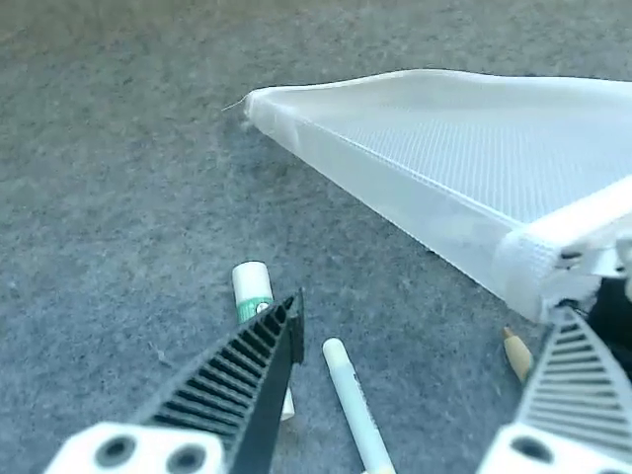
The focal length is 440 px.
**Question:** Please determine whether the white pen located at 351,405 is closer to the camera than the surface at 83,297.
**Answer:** yep

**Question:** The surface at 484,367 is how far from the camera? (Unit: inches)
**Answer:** 8.9

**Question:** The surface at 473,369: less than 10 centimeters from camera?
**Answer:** nope

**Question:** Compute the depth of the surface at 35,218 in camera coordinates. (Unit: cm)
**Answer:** 30.0

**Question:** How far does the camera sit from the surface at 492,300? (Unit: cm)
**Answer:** 24.3

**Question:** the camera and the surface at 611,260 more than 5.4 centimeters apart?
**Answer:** yep

